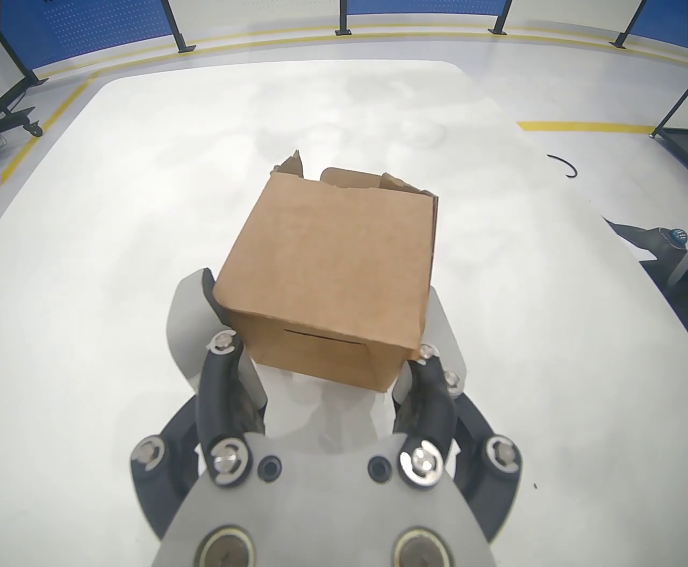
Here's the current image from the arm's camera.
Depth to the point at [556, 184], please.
0.261 meters.
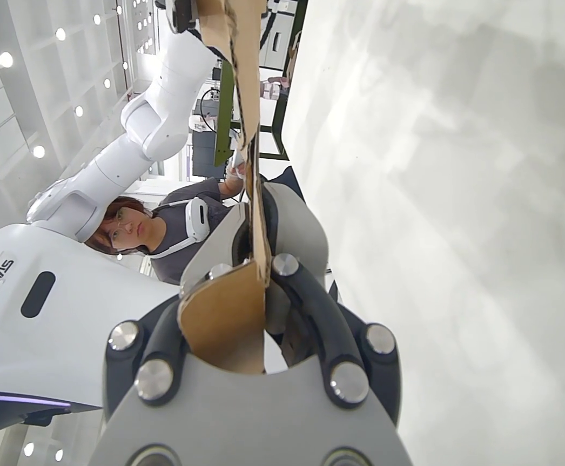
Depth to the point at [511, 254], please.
0.177 meters.
